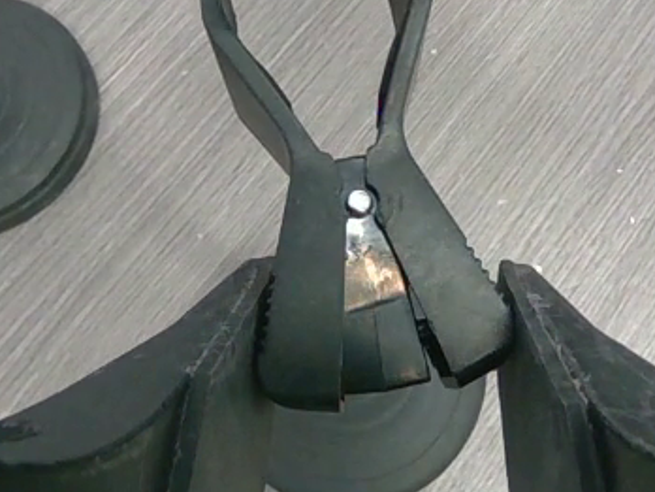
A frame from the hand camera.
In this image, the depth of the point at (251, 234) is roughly 14.0 in.
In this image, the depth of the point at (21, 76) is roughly 14.0 in.
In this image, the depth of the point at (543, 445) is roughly 4.0 in.
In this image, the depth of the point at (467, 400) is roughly 12.9 in.
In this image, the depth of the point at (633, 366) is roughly 3.6 in.
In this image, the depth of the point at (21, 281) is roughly 13.8 in.
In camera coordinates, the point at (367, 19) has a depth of 14.9 in.
